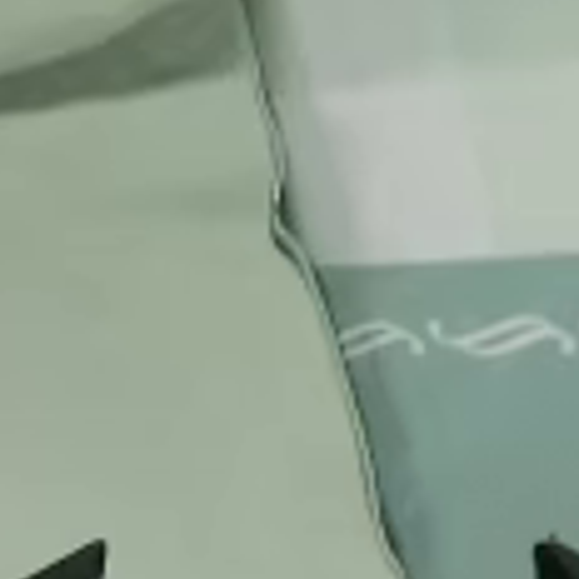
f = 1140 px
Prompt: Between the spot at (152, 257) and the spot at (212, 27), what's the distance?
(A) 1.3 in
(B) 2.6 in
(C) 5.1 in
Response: (B)

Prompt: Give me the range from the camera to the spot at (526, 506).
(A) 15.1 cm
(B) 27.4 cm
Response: (B)

